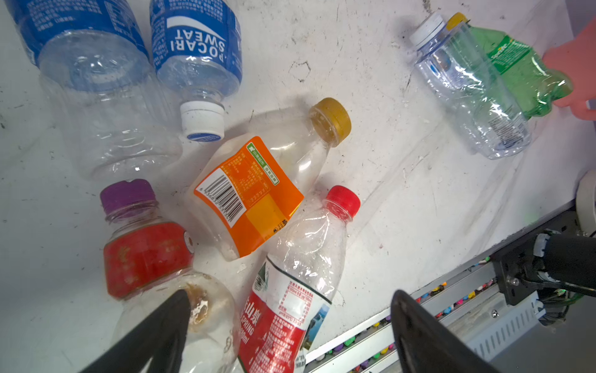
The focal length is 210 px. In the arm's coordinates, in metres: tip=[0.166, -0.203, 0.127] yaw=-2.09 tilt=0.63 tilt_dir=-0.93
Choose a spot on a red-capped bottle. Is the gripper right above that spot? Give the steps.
Red-capped bottle: at (306, 258)
Spot straight below the gripper: (257, 252)
Gap right in the picture ≈ 0.032 m
Gap up in the picture ≈ 0.003 m
Picture right, in the arm's axes = (cos(yaw), sin(yaw)) = (cos(-2.09), sin(-2.09)) = (-0.496, -0.868)
Picture up, in the arm's axes = (-sin(yaw), cos(yaw)) = (0.868, -0.496)
Move = gap right × picture right + gap up × picture up = 0.032 × (-0.496, -0.868) + 0.003 × (0.868, -0.496) = (-0.013, -0.029) m
New position = tip + move = (0.166, -0.203) + (-0.013, -0.029) = (0.153, -0.232) m
Distance to move = √((-0.013)² + (-0.029)²) = 0.032 m
Lined up (within 0.02 m)? 0.032 ≥ 0.02, so no
